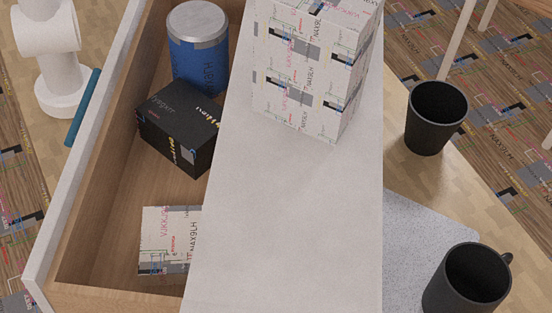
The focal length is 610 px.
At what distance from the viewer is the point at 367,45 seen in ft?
1.71

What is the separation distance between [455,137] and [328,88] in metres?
1.45

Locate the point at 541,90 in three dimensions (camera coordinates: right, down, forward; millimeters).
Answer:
(888, -219, 2030)

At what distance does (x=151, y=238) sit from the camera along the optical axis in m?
0.64

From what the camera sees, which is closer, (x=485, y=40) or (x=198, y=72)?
(x=198, y=72)

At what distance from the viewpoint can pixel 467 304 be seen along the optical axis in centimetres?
70.6

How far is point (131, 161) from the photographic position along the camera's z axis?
0.73 metres

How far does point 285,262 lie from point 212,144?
227 mm

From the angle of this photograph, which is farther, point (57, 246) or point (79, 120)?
point (79, 120)

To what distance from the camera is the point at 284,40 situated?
20.25 inches

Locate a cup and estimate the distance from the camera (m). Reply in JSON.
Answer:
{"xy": [435, 109], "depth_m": 0.960}

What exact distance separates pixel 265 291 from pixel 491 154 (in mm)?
1521

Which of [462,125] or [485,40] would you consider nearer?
[462,125]

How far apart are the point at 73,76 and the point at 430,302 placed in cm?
61.2

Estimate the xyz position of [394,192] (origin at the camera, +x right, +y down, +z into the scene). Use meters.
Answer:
(0.177, 0.053, 0.911)

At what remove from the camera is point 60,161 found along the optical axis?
0.91 m

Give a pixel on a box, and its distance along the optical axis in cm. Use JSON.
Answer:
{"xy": [181, 126], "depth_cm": 69.5}

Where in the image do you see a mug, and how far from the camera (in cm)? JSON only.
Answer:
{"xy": [470, 280], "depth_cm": 81.1}

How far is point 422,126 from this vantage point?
891mm

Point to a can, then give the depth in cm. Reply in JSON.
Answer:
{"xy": [200, 45], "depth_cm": 70.8}

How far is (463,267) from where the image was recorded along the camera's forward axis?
79.6 cm
